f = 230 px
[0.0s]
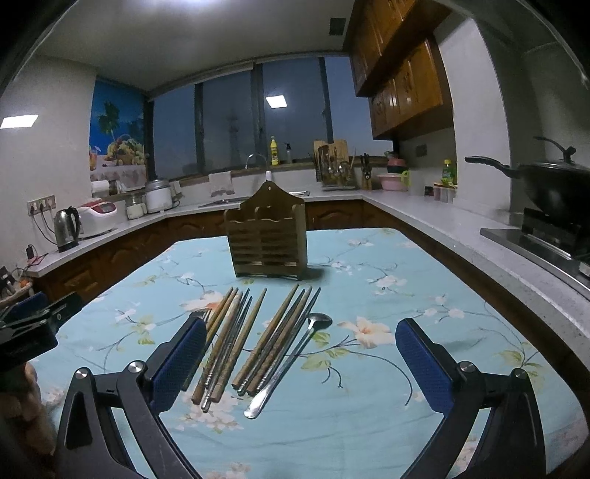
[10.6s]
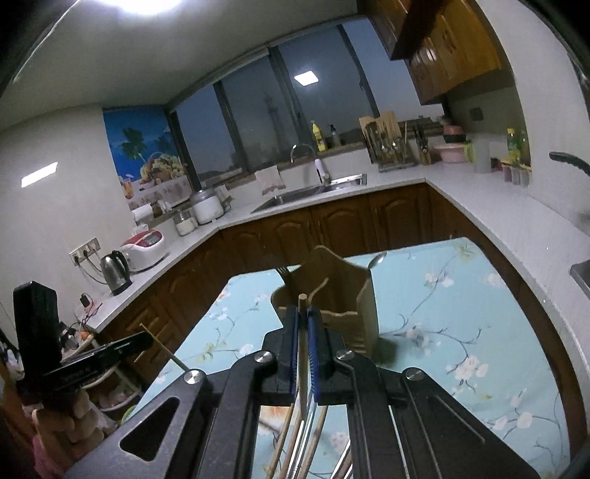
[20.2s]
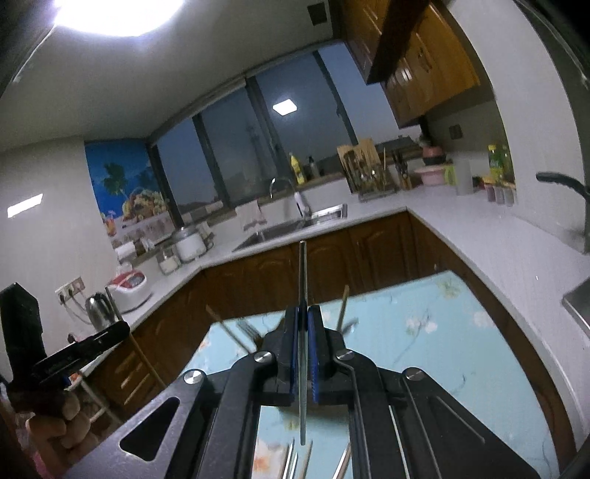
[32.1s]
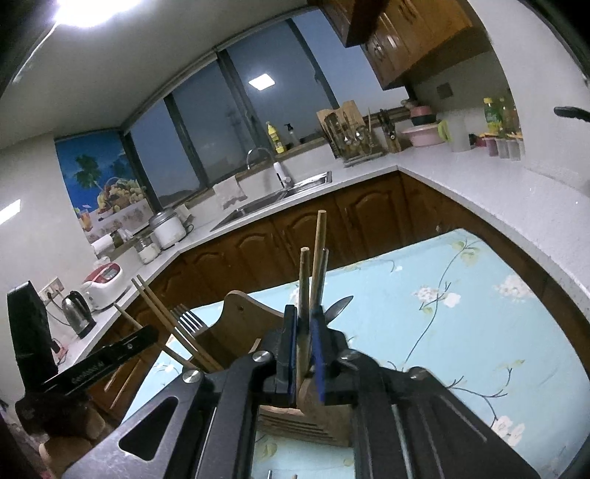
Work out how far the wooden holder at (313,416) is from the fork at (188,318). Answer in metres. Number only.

0.174

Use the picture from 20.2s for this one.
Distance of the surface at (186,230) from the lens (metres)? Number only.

1.843

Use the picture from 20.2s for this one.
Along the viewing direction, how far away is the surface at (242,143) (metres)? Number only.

1.951

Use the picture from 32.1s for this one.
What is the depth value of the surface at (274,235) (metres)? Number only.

1.275

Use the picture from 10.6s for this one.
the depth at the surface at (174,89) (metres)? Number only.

1.669

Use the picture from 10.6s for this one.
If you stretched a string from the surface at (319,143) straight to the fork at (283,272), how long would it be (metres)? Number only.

1.608

